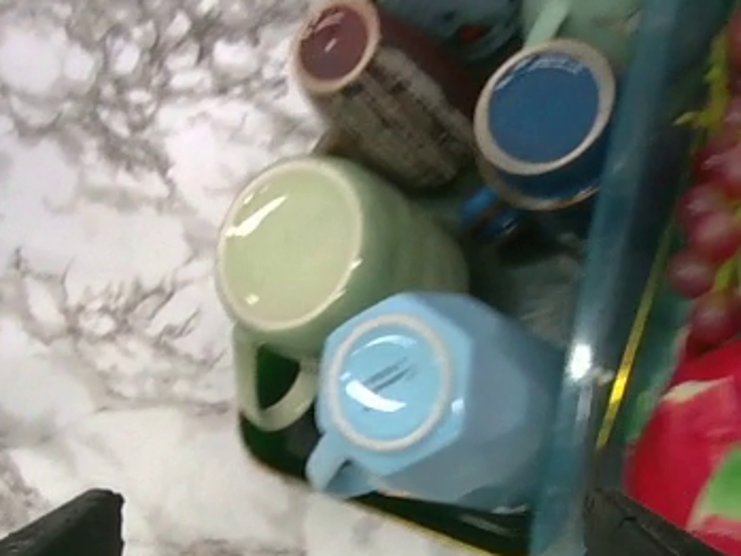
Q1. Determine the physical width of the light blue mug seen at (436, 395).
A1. 8.3 centimeters.

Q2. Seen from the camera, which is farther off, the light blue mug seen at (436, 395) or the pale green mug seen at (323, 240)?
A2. The pale green mug.

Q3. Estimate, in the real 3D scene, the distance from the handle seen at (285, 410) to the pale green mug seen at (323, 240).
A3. 11.1 centimeters.

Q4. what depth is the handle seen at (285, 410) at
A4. 41.4 centimeters.

